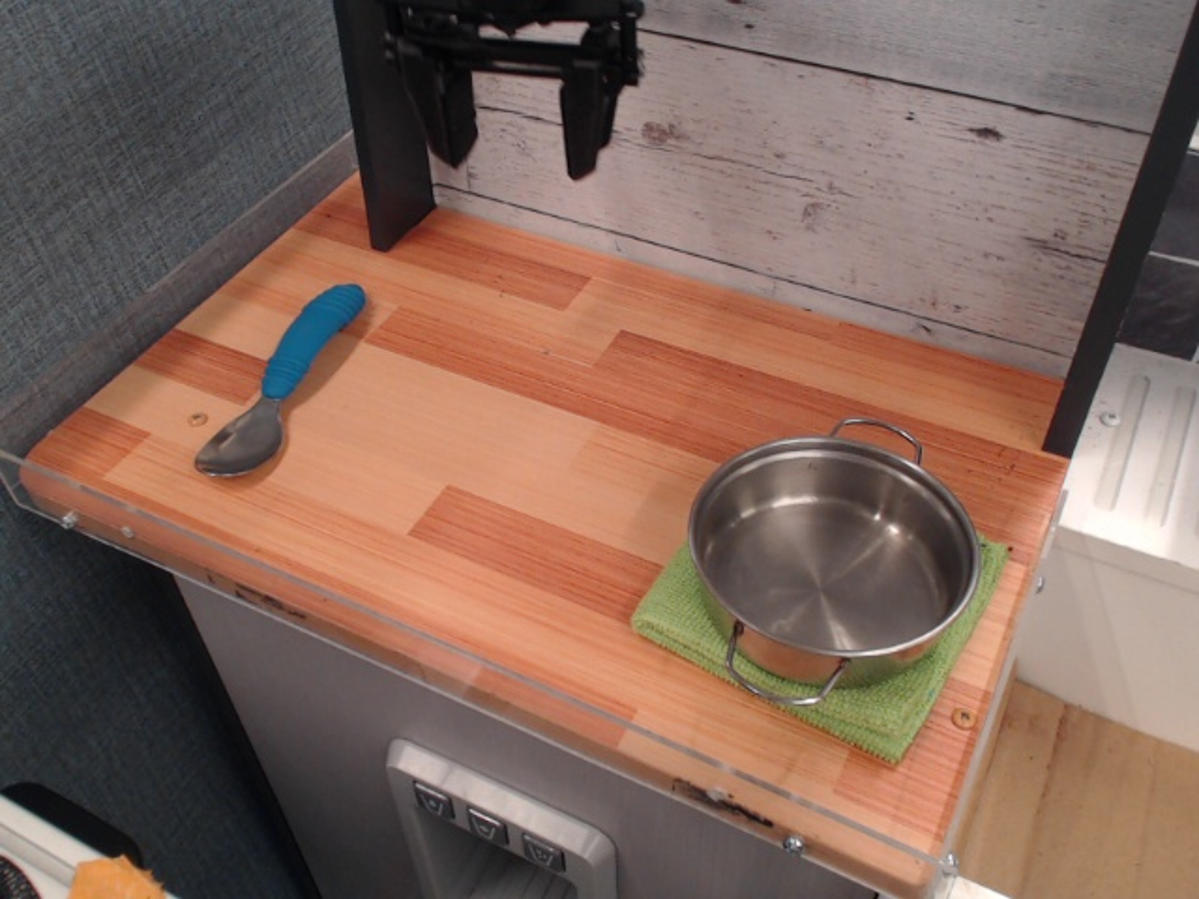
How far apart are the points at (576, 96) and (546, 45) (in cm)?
2.5
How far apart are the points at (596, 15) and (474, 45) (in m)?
0.054
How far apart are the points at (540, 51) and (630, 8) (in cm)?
4.0
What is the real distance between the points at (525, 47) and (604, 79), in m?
0.034
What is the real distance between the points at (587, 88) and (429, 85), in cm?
6.3
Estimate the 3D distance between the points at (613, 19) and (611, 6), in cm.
0.7
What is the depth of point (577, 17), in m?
0.402
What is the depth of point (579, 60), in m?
0.409
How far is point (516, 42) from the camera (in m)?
0.429
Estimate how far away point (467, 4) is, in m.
0.407
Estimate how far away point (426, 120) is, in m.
0.445
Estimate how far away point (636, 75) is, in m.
0.417
